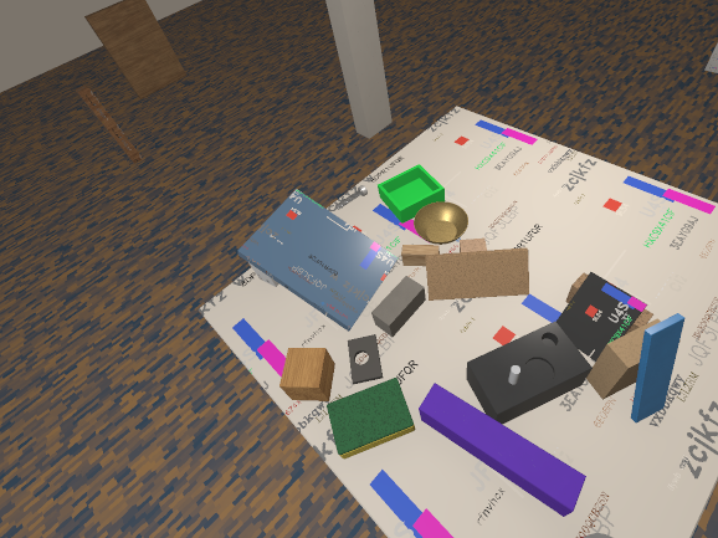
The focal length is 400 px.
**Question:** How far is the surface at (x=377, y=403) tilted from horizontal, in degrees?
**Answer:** 0 degrees.

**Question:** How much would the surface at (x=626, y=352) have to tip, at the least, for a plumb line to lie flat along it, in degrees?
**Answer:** 89 degrees.

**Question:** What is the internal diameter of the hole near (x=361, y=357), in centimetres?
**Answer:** 2.3 cm.

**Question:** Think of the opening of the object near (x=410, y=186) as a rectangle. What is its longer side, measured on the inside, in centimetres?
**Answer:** 8.9 cm.

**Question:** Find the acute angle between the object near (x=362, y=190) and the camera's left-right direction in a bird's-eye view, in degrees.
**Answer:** 36 degrees.

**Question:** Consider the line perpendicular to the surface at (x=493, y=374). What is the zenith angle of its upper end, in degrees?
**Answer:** 0 degrees.

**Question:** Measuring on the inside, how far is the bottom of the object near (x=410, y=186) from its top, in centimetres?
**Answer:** 3.0 cm.

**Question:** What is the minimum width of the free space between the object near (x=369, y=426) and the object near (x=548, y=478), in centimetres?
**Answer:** 1.2 cm.

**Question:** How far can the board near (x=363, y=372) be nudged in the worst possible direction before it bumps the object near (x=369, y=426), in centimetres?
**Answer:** 1.8 cm.

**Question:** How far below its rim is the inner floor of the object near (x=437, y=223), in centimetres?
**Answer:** 3.0 cm.

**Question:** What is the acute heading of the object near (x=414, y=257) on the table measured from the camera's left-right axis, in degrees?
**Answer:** 10 degrees.

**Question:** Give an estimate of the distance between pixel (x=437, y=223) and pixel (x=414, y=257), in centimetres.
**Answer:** 11.0 cm.

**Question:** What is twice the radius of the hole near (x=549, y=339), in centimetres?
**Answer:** 2.1 cm.

